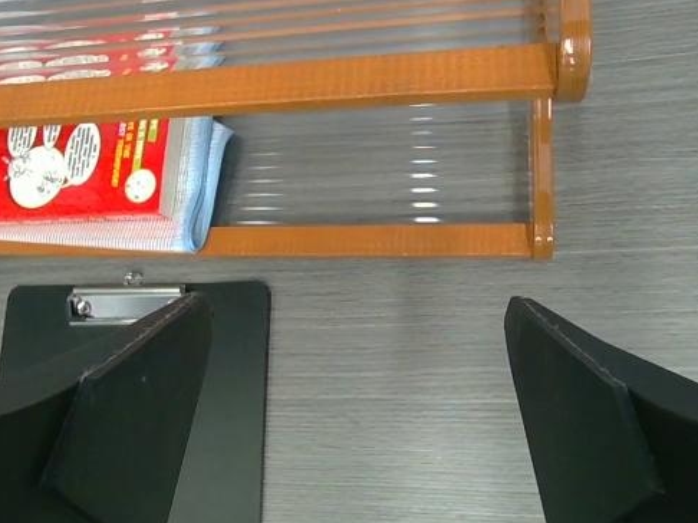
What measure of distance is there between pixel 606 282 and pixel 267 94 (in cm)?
23.1

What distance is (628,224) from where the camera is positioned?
0.338 metres

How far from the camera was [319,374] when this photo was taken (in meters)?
0.370

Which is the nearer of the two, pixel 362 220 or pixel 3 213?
pixel 362 220

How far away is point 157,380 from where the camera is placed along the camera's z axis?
0.115 metres

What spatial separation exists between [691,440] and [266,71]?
21.6 centimetres

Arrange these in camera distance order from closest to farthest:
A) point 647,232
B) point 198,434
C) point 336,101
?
point 336,101 < point 647,232 < point 198,434

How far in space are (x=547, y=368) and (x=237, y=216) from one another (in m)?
0.307

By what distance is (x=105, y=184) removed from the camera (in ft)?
1.262

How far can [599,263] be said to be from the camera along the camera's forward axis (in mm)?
338

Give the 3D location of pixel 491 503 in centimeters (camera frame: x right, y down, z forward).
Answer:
(8.4, 14.2, 33.3)

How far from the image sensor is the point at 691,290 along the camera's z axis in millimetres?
323

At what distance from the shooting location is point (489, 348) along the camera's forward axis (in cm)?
34.6

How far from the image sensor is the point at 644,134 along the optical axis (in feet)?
1.128

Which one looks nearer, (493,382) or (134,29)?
(493,382)

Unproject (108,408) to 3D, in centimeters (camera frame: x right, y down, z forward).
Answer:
(-4.0, 2.4, 9.5)

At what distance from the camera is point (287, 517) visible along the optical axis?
36.0cm

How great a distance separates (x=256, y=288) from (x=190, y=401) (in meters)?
0.252

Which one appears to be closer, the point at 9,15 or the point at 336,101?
the point at 336,101

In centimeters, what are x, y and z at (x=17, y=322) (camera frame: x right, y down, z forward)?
(-25.0, 4.6, 43.1)

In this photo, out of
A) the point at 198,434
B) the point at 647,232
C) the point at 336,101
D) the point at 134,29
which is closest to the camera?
the point at 336,101
